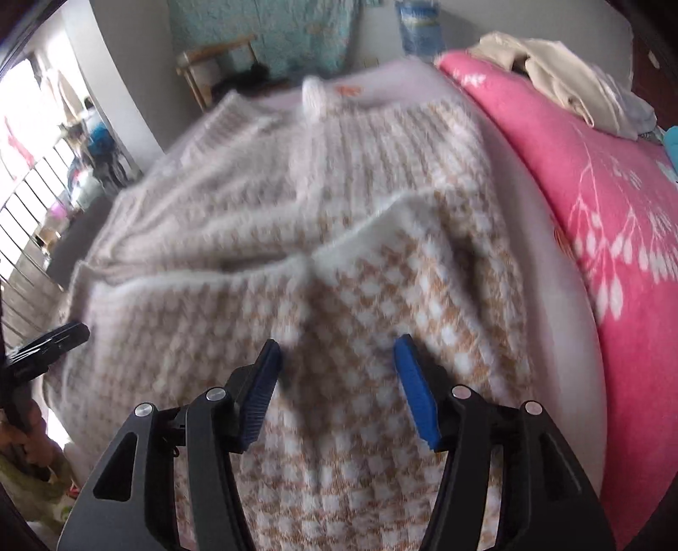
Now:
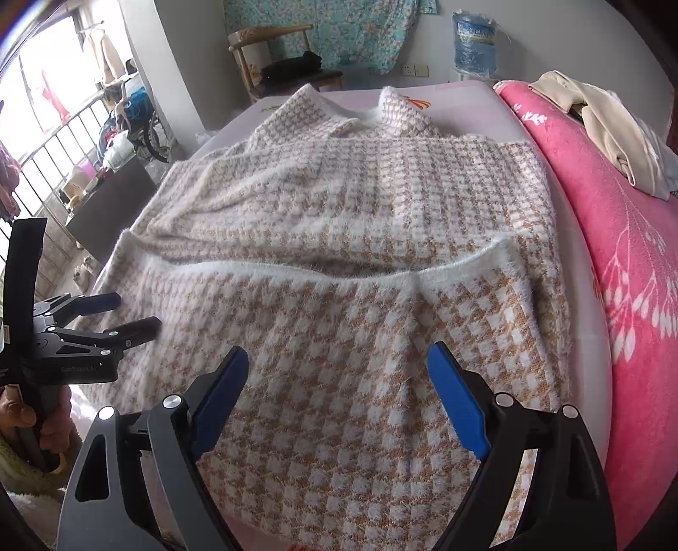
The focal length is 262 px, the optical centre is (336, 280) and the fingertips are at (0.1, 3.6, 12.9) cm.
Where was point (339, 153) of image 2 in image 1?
[252, 151]
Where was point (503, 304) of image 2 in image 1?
[417, 273]
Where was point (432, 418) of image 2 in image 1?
[341, 418]
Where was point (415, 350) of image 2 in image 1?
[315, 340]
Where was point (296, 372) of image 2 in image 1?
[195, 375]
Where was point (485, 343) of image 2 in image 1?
[403, 324]
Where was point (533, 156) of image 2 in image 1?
[462, 110]
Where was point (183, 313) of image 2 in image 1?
[112, 330]
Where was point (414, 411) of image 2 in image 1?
[319, 411]
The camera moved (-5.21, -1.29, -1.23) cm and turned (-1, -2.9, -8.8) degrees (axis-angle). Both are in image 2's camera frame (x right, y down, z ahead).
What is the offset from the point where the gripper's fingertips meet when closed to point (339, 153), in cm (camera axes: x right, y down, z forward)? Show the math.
Same point in image 1: (252, 151)
Lens distortion: too large to triangulate
Depth ≈ 23.5 cm
Right of the camera ≈ 0.3 cm
Down from the camera ≈ -12.5 cm
Offset = (right, down, depth) - fingertips = (0.3, -12.5, 23.5) - (0.1, 3.6, 12.9) = (0.2, -16.1, 10.6) cm
Between the fingers? no
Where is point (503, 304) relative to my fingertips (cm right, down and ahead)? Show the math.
Same point in image 1: (417, 273)
Lens distortion: too large to triangulate
Depth ≈ 12.7 cm
Right of the camera ≈ 9.5 cm
Down from the camera ≈ 1.4 cm
Offset = (right, down, depth) - fingertips = (9.5, 1.4, 12.7) - (0.1, 3.6, 12.9) = (9.4, -2.2, -0.2) cm
Between the fingers? no
